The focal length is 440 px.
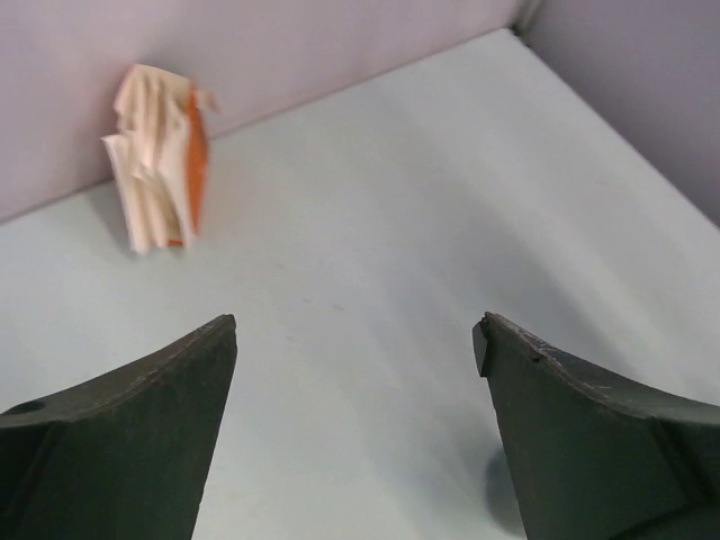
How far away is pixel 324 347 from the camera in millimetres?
472

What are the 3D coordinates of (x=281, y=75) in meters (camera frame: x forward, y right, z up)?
(0.556, -0.104, 0.251)

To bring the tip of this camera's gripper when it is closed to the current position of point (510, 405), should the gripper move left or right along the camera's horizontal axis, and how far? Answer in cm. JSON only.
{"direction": "right", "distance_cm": 4.2}

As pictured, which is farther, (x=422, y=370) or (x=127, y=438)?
(x=422, y=370)

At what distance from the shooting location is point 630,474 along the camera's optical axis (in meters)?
0.066

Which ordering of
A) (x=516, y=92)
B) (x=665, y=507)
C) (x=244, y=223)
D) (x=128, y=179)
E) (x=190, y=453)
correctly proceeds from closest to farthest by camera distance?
(x=665, y=507), (x=190, y=453), (x=128, y=179), (x=244, y=223), (x=516, y=92)

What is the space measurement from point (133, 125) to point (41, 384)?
26.0cm

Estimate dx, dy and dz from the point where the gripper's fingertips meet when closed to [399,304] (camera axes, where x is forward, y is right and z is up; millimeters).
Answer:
(359, 43, -18)

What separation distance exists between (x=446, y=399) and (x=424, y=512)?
11.1 cm

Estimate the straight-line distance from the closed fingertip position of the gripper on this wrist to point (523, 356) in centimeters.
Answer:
5.8

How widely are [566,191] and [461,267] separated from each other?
0.219 metres

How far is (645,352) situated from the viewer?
21.18 inches

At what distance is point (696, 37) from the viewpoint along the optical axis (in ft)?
2.034

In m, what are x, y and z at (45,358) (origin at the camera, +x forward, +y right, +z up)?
(0.420, -0.307, -0.082)

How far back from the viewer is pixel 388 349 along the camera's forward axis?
48.3 centimetres

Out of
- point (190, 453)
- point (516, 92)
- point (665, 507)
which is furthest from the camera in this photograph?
point (516, 92)

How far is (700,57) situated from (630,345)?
438 mm

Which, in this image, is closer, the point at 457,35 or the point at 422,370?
the point at 422,370

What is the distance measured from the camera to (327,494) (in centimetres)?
41.2

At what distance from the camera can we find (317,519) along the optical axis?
0.402m

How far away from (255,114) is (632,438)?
1.957 feet

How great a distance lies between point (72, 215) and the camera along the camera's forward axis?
485 mm

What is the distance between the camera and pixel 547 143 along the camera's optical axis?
26.06 inches

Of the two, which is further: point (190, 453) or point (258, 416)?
point (258, 416)

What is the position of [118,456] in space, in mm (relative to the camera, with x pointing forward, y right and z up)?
(76, -43, -32)

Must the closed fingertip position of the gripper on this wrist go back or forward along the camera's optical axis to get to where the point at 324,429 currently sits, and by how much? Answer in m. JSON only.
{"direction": "forward", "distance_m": 0.287}

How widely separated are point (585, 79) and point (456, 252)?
47.4 centimetres
